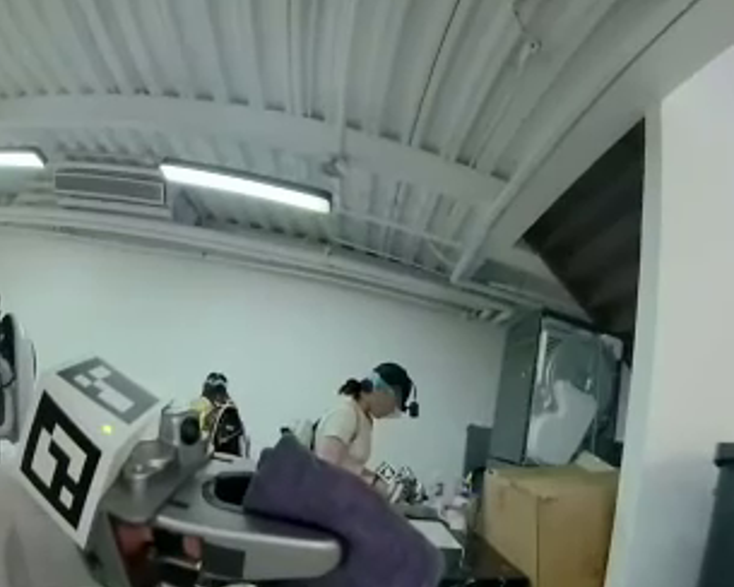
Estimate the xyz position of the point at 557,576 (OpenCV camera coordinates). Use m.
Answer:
(0.456, 0.748, 0.677)

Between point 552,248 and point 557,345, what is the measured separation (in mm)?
1026

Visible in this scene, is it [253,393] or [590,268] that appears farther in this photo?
[253,393]

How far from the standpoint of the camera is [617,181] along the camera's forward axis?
166.5 centimetres

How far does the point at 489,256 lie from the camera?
108.36 inches

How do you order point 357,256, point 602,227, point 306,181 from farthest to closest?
1. point 357,256
2. point 306,181
3. point 602,227

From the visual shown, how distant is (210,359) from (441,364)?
215.4 cm

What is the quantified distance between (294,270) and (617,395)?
118.77 inches

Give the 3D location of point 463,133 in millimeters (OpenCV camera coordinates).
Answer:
(478, -926, 2088)

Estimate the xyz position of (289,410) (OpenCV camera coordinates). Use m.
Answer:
(-0.734, 1.004, 3.364)

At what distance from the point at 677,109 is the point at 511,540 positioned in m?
1.78

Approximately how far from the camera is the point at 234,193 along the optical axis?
139.81 inches

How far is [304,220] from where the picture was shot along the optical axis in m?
3.65

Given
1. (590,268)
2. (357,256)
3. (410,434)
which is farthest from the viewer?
(357,256)

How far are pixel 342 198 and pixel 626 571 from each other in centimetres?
300.4

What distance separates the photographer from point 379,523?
7.01 inches

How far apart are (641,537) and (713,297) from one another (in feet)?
2.77

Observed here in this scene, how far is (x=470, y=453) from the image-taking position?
301.3 centimetres

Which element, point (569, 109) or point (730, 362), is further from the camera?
point (569, 109)

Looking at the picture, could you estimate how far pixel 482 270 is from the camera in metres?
3.10

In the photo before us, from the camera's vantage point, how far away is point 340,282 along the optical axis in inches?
148.21

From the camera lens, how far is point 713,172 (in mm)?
1052
